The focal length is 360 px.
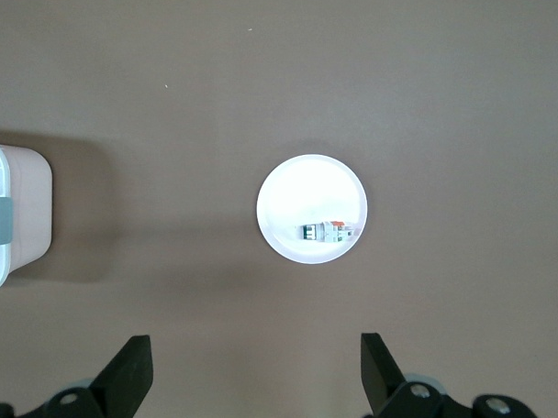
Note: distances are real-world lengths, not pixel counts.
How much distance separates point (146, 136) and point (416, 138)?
456mm

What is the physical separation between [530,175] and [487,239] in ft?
0.419

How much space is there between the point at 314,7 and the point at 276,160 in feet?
0.832

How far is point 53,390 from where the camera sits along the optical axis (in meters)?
0.670

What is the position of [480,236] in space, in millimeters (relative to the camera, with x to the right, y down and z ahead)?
(347, 48, 606)

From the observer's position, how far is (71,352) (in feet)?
2.163

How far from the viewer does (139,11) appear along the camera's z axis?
582 mm

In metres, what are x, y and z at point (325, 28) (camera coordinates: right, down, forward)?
(0.075, -0.293, 0.575)

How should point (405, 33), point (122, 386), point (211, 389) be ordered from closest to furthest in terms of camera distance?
point (122, 386) → point (405, 33) → point (211, 389)

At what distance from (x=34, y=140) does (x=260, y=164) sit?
1.299 feet

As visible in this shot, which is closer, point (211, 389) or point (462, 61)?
point (462, 61)

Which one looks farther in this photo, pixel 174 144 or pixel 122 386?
pixel 174 144

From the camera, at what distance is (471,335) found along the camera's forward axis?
0.628 meters

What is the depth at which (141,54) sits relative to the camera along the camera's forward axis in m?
0.591

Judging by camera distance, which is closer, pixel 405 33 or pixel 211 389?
pixel 405 33

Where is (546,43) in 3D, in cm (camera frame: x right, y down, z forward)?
(42.9, -26.6, 56.5)

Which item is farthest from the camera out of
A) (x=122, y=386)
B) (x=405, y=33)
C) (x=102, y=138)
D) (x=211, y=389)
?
(x=211, y=389)

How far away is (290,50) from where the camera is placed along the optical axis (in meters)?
0.581

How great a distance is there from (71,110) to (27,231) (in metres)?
0.216

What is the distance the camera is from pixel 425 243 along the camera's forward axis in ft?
2.005

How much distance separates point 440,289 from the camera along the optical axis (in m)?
0.620

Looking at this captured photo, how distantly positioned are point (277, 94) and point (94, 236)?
0.408m

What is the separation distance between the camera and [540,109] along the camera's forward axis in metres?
0.578
